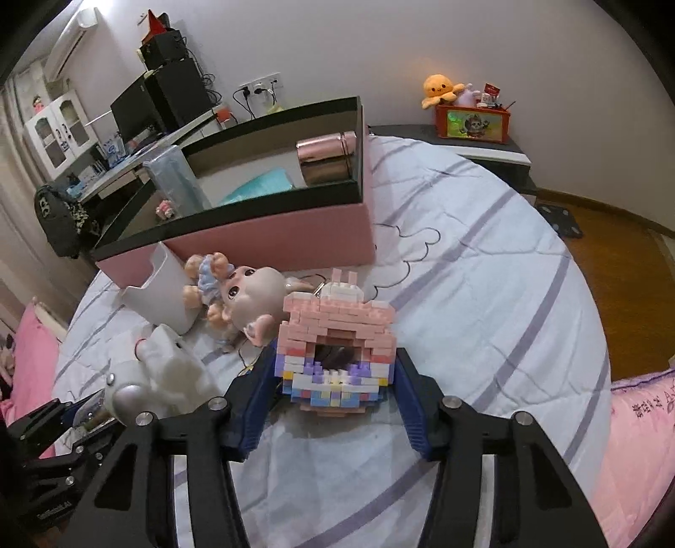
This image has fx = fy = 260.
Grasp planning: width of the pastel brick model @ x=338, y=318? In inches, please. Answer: Around 2.0 in, I'd say.
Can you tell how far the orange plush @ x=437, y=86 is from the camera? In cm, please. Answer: Depth: 75.9 cm.
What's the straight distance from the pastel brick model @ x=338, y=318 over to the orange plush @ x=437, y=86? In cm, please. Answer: Around 114.7 cm, point to point.
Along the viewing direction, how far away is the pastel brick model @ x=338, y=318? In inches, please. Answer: 4.2 in.
